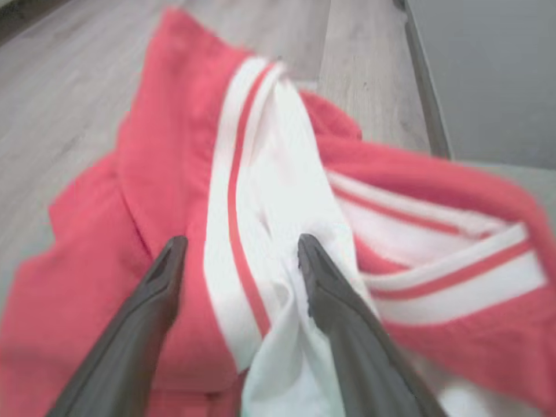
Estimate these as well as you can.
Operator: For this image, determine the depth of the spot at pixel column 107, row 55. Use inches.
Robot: 43.5 inches
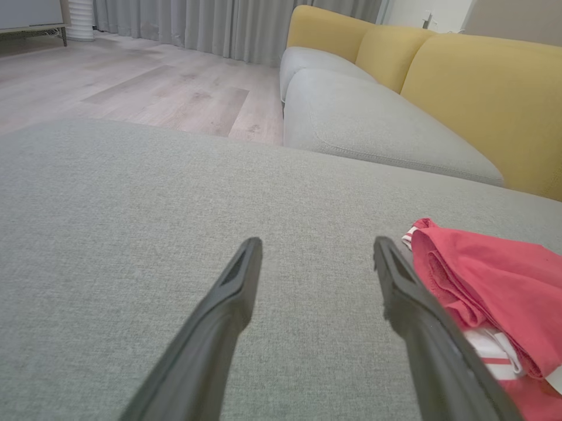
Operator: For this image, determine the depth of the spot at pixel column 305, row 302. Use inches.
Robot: 8.1 inches
